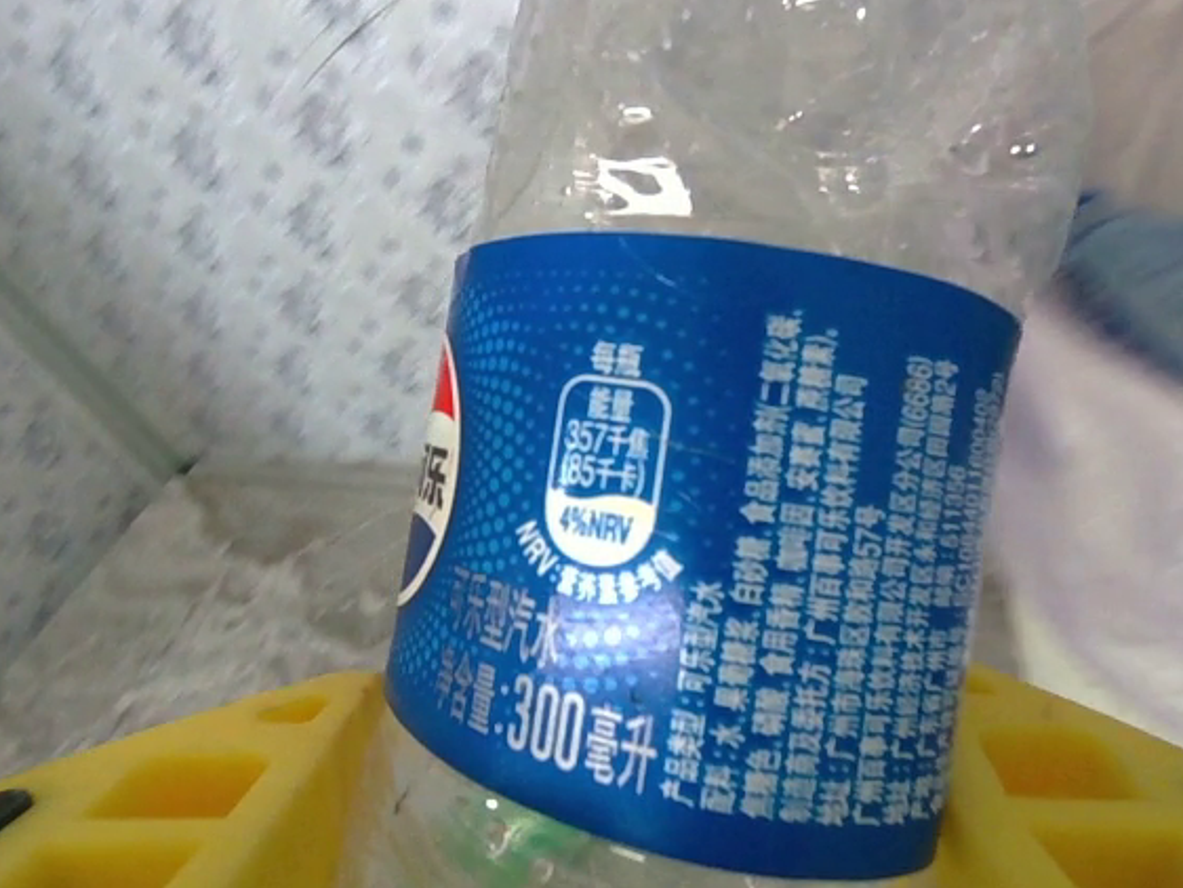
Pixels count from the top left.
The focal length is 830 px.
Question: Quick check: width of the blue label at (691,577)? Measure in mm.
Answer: Around 45 millimeters across.

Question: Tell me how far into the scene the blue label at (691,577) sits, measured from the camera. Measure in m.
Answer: I'd estimate 0.054 meters.

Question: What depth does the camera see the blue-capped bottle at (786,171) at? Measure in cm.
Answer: Approximately 5.9 centimeters.

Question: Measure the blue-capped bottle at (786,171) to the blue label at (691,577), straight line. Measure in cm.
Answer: Looks like 3.0 centimeters.

